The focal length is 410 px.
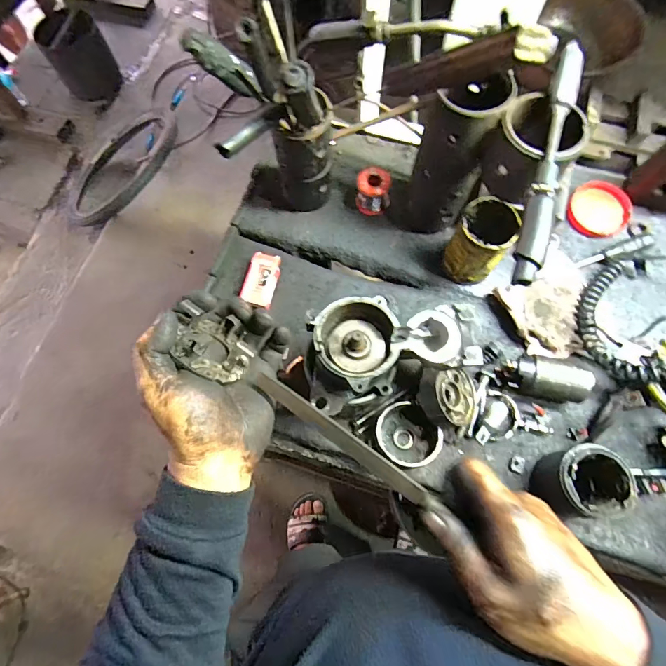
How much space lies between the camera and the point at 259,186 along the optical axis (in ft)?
2.146

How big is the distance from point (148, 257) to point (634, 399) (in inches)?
51.10

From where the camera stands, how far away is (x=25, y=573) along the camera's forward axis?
1.132m

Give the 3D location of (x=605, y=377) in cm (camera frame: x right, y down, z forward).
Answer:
(36.7, 6.0, 54.6)

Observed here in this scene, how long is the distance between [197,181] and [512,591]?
1.681 meters

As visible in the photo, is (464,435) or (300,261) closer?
(464,435)

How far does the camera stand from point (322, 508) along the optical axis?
117.3 centimetres

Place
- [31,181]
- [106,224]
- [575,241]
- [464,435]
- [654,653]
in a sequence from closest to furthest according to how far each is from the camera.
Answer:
[654,653]
[464,435]
[575,241]
[106,224]
[31,181]

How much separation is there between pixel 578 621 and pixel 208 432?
25.2cm

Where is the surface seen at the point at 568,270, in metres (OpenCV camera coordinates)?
(0.348, -0.092, 0.599)

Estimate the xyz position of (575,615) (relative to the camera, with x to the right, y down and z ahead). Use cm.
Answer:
(14.5, 16.9, 24.3)

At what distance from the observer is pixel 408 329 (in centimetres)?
42.4

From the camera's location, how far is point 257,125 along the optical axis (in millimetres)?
379

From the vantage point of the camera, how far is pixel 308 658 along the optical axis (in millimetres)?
278

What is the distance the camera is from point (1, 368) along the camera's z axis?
147.5 cm

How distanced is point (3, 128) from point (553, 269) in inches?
87.36

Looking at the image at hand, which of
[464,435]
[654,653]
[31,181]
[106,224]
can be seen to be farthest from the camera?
[31,181]

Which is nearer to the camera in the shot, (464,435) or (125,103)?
(464,435)

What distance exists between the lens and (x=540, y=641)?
0.242 metres

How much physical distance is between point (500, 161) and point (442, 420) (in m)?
0.308

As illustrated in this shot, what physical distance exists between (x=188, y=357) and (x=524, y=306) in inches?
18.31

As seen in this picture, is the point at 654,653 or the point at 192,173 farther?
the point at 192,173

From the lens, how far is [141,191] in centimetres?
150.7
